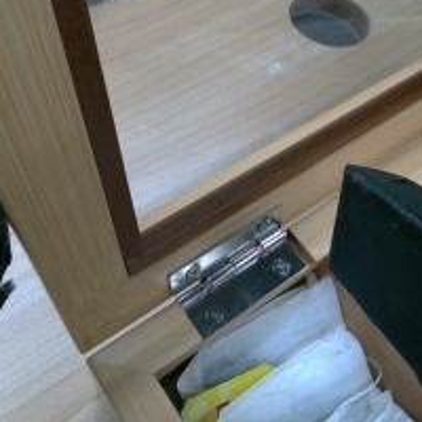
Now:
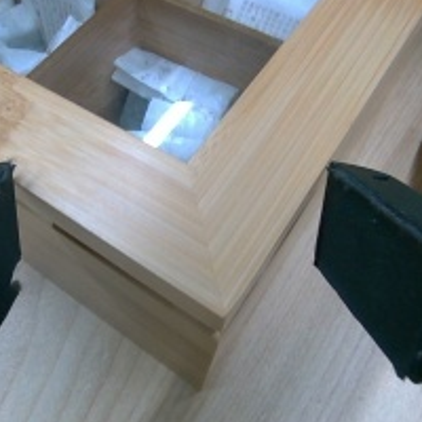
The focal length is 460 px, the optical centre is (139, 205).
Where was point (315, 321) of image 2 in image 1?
out of view
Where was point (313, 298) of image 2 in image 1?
out of view
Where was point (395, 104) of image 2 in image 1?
out of view
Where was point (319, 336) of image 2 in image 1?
out of view
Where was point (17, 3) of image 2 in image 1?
out of view
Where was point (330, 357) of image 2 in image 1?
out of view
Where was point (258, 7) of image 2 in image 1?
out of view
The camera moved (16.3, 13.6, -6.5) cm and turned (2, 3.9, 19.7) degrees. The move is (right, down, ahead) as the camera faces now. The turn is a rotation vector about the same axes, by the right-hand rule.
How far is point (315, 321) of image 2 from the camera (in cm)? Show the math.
In image 1: out of view, so can't triangulate
Depth ≈ 16.7 cm
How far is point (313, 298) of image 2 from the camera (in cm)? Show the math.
In image 1: out of view, so can't triangulate
Depth ≈ 17.1 cm
